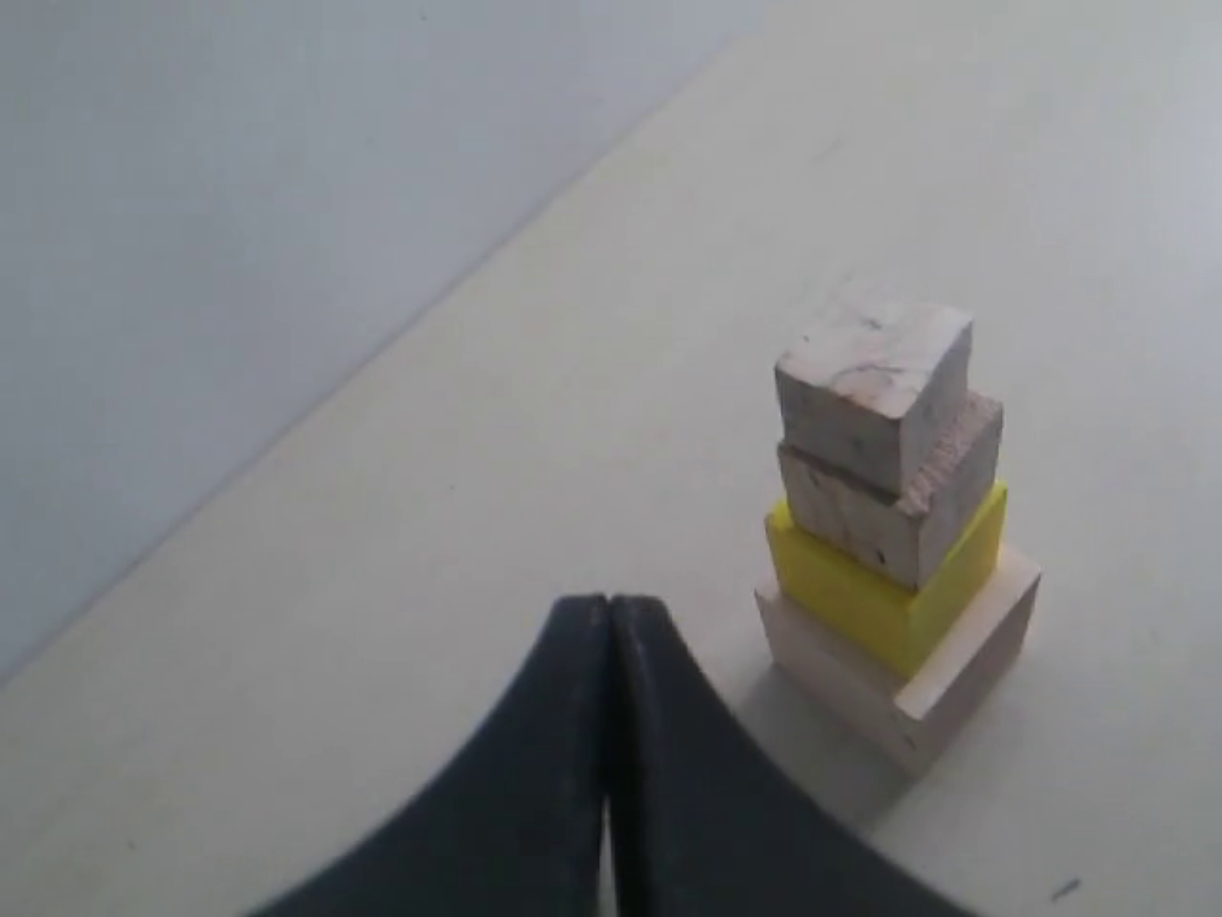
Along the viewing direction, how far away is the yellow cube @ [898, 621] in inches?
12.3
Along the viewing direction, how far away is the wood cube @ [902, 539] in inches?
11.2
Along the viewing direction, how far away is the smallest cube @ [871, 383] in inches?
9.9
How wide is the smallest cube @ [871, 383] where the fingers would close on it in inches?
2.0
